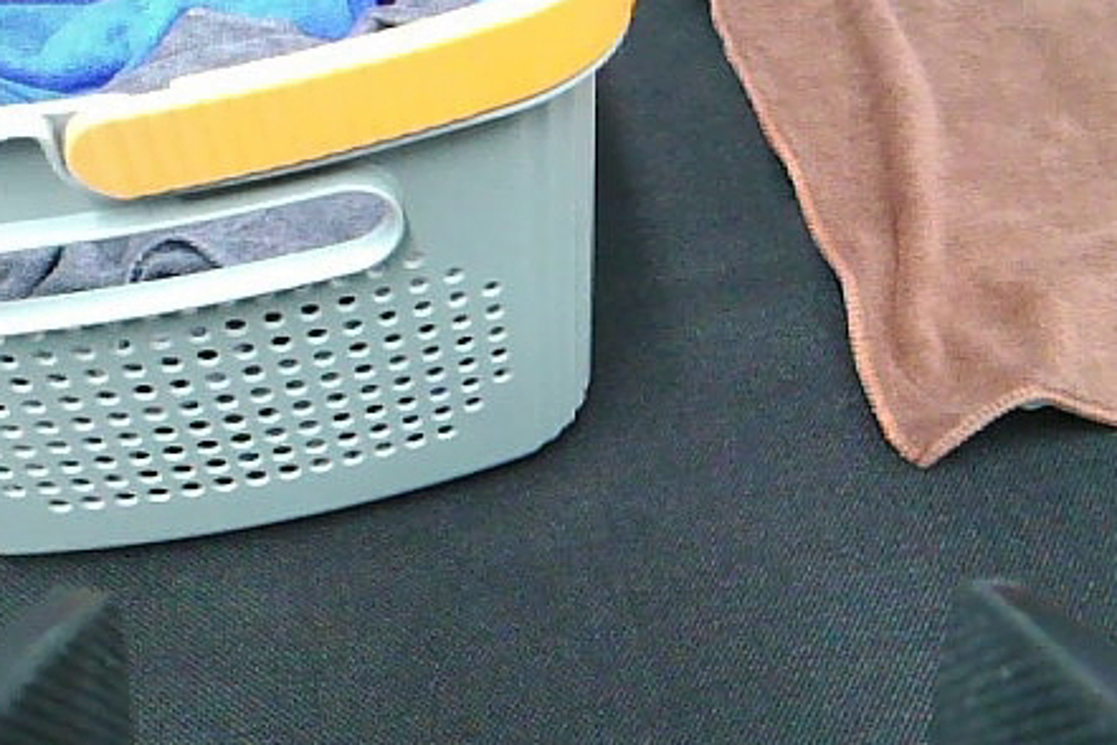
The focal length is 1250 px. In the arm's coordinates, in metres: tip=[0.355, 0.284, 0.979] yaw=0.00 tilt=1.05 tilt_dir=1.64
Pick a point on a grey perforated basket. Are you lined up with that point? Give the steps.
Grey perforated basket: at (234, 277)
Spot straight below the gripper: below the image
Offset right in the image ~ -0.090 m
Offset up in the image ~ 0.171 m
Image right, in the arm's axes = (cos(yaw), sin(yaw)) = (cos(0.00), sin(0.00)) = (1.000, 0.000)
Image up, in the arm's axes = (-sin(yaw), cos(yaw)) = (0.000, 1.000)
Move = offset right * image right + offset up * image up = -0.090 * (1.000, 0.000) + 0.171 * (0.000, 1.000) = (-0.090, 0.171) m
Goal = tip + move = (0.355, 0.284) + (-0.090, 0.171) = (0.265, 0.455) m
Distance to move = sqrt((-0.090)**2 + 0.171**2) = 0.193 m
Lined up (within 0.02 m)? 0.193 >= 0.02, so no
